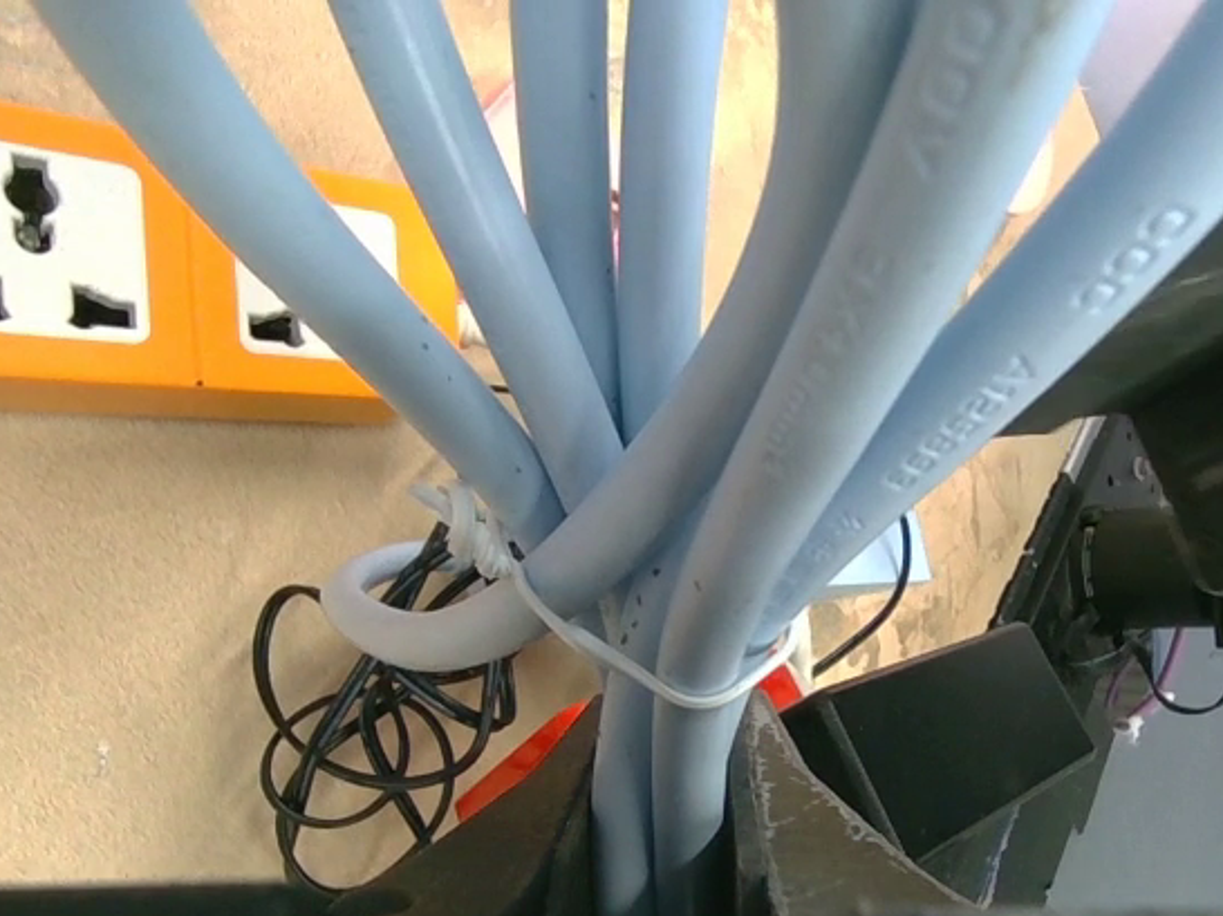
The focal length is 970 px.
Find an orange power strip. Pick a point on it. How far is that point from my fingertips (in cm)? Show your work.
Where the fingertips would meet: at (686, 704), depth ≈ 14.8 cm
Orange power strip: at (7, 278), depth ≈ 16.6 cm
Forward = object depth - fingertip depth = 16.6 - 14.8 = 1.8 cm
Right of the fingertips ≈ -11.9 cm
Down from the fingertips ≈ -7.1 cm
Distance = sqrt(forward^2 + right^2 + down^2) = sqrt(1.8^2 + (-11.9)^2 + (-7.1)^2) = 14.0 cm
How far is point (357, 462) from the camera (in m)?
0.242
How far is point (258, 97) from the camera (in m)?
0.231
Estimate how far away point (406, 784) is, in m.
0.239
